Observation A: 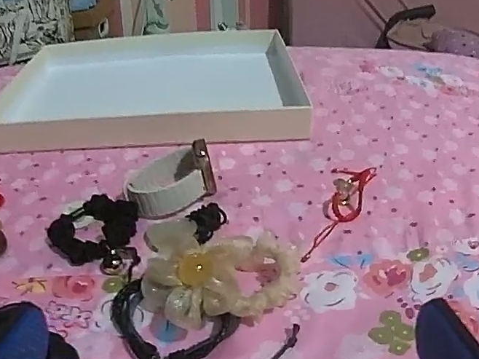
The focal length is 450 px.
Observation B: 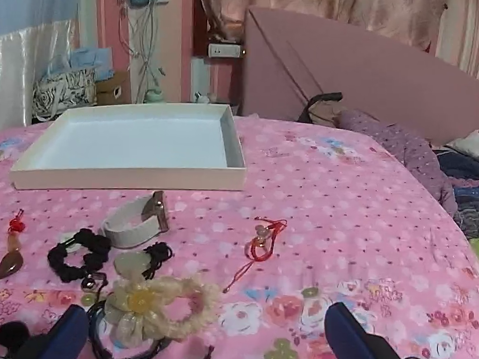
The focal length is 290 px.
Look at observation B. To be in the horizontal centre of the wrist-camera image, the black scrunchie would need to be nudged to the right.
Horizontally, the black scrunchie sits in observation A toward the left.
